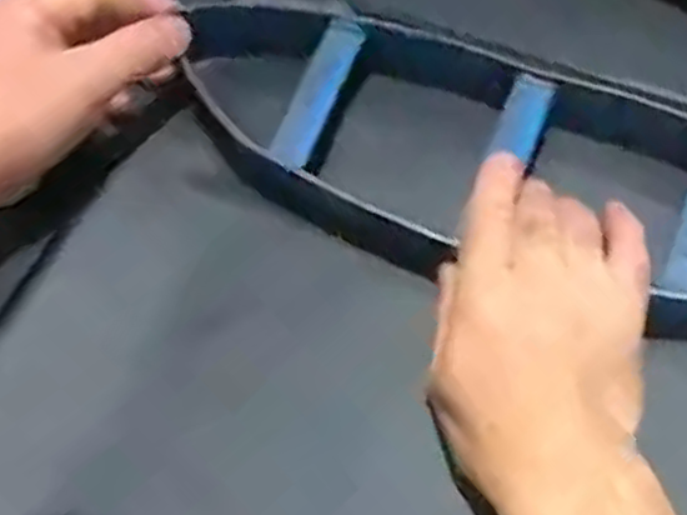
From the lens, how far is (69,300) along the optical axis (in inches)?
16.45

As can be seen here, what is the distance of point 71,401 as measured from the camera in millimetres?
397

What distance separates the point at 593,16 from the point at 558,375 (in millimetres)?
261

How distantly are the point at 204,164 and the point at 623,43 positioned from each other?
24.6cm

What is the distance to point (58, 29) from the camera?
426mm

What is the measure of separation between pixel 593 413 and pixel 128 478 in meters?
0.198

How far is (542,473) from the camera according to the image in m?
0.308

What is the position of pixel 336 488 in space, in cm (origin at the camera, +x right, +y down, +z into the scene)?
(-0.1, 10.0, 38.4)

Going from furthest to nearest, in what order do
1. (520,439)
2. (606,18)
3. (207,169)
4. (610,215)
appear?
(606,18) → (207,169) → (610,215) → (520,439)

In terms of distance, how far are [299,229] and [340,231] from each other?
0.019 m

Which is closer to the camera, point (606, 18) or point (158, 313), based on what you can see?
point (158, 313)

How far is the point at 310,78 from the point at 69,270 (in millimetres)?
144

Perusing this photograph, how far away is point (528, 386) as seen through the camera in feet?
1.048

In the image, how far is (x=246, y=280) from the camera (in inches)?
16.19

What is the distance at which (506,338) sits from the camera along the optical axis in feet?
1.075

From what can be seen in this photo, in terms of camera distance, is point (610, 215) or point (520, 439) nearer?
point (520, 439)

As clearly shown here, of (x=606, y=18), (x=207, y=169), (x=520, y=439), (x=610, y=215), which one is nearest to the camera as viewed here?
(x=520, y=439)

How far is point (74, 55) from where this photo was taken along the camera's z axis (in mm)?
424

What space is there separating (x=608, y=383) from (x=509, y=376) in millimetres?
39

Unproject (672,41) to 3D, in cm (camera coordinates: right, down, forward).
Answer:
(19.0, -12.5, 47.8)

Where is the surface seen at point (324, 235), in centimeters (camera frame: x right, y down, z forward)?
(-0.7, -1.0, 41.5)

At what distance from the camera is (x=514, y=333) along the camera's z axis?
0.328m
